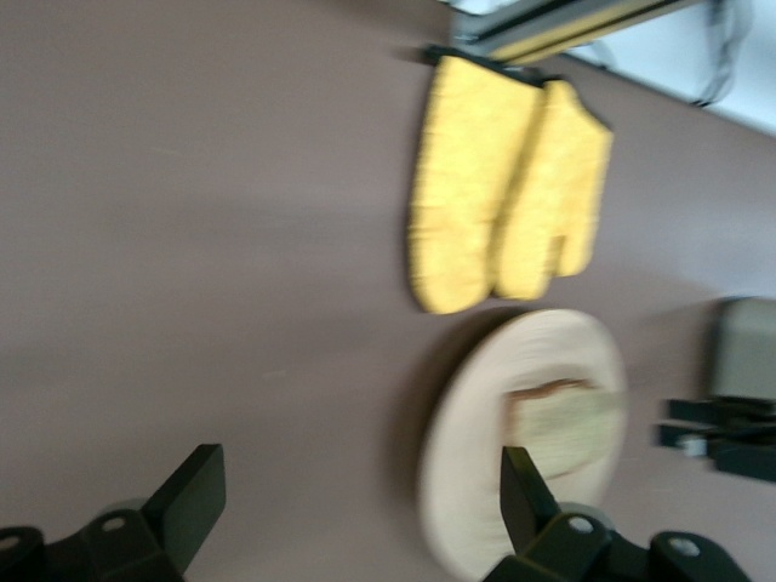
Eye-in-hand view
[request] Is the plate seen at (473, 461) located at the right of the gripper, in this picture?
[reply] yes
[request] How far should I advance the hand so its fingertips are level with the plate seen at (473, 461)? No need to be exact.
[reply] 33 cm
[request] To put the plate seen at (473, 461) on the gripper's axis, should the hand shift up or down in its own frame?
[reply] down
